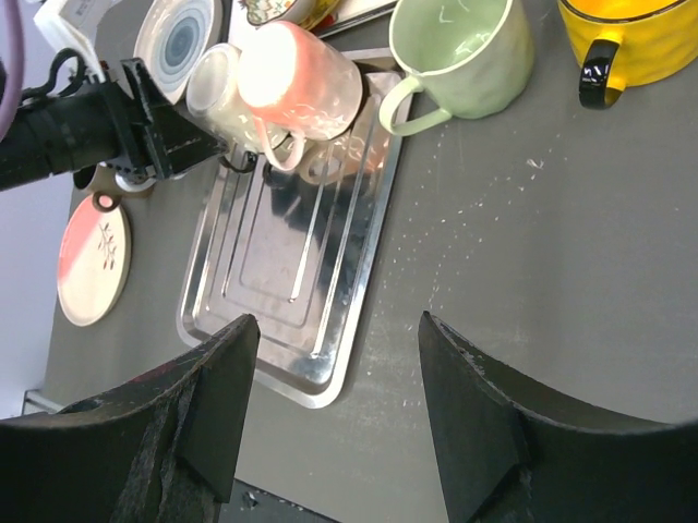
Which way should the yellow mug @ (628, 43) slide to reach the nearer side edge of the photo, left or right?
right

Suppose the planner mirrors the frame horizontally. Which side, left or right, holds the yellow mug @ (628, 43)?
left

